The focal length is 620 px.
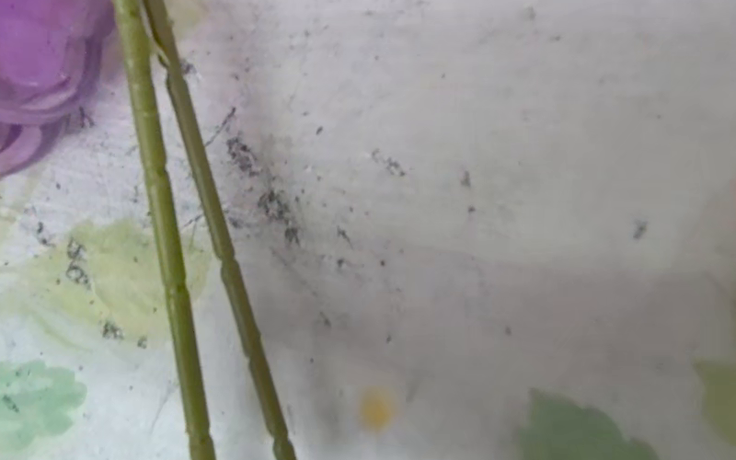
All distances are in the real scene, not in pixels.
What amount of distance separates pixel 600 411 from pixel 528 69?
6.5 centimetres

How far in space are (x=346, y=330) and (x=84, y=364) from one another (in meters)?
0.071

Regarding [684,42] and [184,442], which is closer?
[684,42]

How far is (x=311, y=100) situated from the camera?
136 millimetres

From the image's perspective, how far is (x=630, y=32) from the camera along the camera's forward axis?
4.81 inches

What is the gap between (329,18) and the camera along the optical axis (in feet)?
0.437

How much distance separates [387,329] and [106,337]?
0.073m

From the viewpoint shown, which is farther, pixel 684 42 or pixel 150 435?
pixel 150 435

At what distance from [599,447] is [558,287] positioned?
0.030 metres

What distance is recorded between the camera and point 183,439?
152 millimetres

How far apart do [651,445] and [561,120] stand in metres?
0.061

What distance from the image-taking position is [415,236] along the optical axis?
135 mm

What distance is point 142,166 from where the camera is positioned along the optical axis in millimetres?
146

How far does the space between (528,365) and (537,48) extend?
60mm

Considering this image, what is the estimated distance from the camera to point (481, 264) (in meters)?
0.133

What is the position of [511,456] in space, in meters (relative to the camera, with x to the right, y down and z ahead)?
(0.028, 0.043, 0.136)

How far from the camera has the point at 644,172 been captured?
0.408 feet

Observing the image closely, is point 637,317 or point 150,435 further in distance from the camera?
point 150,435

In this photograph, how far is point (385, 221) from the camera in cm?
13.6

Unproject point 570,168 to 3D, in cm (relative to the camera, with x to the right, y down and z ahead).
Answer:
(3.9, -1.2, 12.7)

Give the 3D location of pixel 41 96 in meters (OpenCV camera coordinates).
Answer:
(-0.073, -0.028, 0.129)
